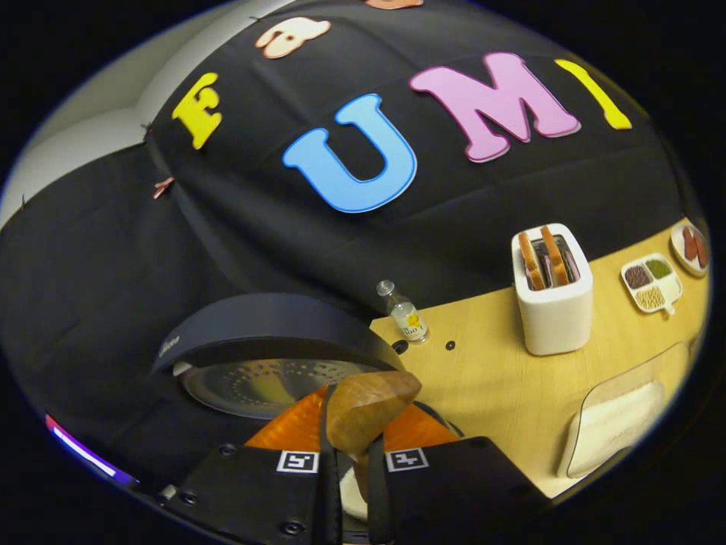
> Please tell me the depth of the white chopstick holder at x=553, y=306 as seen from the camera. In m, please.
0.283 meters
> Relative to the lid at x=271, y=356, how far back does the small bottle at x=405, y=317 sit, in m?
0.438 meters
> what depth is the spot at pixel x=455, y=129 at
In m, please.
0.440 meters
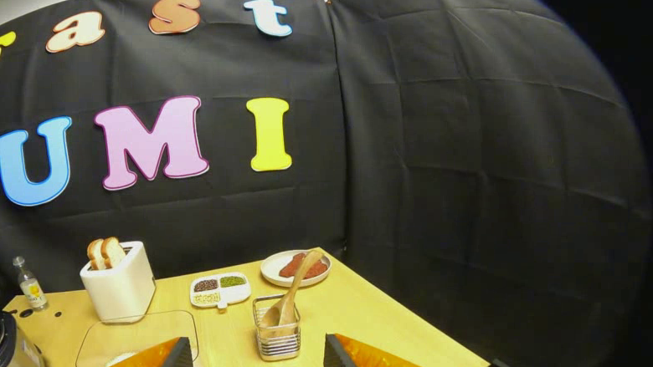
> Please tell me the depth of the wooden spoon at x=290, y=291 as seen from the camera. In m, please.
0.439 meters
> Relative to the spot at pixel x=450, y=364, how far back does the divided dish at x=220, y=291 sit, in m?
0.271 meters
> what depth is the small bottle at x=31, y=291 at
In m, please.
0.335 meters
